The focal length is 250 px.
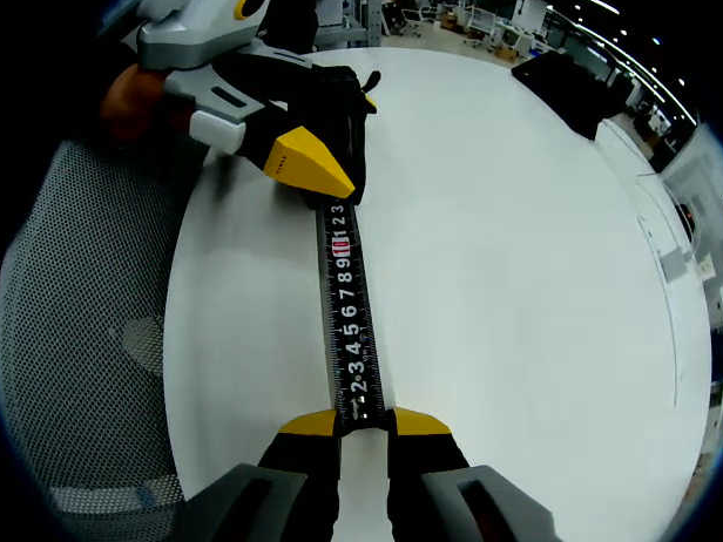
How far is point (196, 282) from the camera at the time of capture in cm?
14.9

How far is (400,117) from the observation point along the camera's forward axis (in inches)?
8.39

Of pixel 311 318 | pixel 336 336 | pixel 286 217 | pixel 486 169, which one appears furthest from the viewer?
pixel 486 169

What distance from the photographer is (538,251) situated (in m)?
0.158

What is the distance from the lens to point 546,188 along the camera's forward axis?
0.185 m

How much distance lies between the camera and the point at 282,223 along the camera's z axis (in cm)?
16.5

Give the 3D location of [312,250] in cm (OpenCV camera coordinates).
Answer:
(-3.1, -1.3, 15.6)

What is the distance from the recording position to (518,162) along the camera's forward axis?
0.196m

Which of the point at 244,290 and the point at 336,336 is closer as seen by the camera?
the point at 336,336

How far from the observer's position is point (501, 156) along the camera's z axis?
19.7 centimetres

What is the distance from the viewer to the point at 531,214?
17.1 cm

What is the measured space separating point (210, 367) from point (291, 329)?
0.201 feet

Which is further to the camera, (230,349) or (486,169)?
(486,169)

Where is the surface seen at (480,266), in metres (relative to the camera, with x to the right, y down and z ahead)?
(0.079, -0.004, 0.152)

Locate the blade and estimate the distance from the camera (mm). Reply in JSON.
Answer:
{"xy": [344, 306], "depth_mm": 122}

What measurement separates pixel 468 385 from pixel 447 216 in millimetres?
114

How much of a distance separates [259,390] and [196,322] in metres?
0.064

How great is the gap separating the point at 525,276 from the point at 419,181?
0.106 meters
